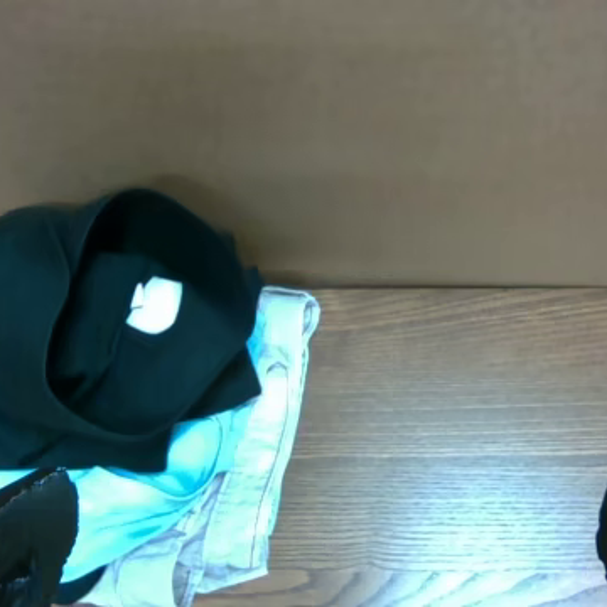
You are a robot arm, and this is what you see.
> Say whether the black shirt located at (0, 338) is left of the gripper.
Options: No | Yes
Yes
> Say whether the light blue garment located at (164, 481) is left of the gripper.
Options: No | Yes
Yes
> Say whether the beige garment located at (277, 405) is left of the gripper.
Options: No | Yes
Yes
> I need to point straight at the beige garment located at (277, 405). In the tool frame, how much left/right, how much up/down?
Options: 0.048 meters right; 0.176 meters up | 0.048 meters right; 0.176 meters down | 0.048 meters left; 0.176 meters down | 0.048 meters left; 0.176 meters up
0.048 meters left; 0.176 meters down
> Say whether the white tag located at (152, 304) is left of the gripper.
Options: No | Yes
Yes
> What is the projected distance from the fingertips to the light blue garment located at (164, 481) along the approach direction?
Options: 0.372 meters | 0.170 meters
0.170 meters
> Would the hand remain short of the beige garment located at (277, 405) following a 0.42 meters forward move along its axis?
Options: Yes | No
No
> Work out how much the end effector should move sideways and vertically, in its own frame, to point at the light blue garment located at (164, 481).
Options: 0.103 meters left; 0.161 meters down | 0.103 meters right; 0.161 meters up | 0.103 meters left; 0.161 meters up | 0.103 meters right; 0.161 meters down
0.103 meters left; 0.161 meters down
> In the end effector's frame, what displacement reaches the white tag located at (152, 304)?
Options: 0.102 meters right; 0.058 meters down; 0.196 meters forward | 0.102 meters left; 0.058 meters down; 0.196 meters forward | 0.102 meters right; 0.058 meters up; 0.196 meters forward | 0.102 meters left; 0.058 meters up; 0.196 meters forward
0.102 meters left; 0.058 meters down; 0.196 meters forward
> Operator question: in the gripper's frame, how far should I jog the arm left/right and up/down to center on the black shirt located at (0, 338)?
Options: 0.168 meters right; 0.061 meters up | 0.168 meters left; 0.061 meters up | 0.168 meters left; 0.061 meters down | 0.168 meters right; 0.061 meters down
0.168 meters left; 0.061 meters down
